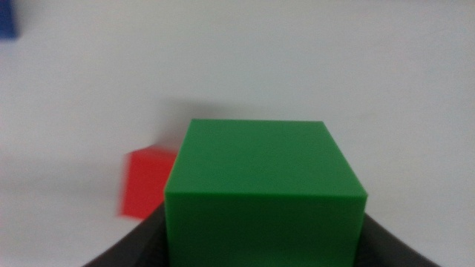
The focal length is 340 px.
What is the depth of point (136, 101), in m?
0.30
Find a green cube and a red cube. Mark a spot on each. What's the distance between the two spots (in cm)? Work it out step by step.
Green cube: at (264, 193), depth ≈ 9.1 cm
Red cube: at (145, 184), depth ≈ 24.7 cm
Gap in the image plane ≈ 7.8 cm
Depth gap = 24.7 − 9.1 = 15.6 cm
Total distance = √(gap in the image plane² + depth gap²) = √(7.8² + 15.6²) = 17.4 cm
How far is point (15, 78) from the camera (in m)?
0.30
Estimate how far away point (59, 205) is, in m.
0.31
